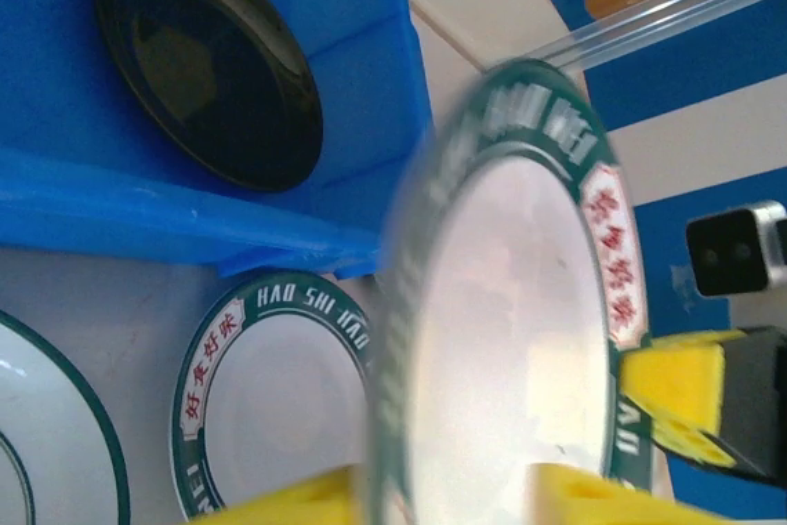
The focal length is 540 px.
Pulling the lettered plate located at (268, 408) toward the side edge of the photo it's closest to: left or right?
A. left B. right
A
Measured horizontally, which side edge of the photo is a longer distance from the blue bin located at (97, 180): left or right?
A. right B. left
A
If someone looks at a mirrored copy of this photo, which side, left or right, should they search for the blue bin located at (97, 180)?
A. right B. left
A
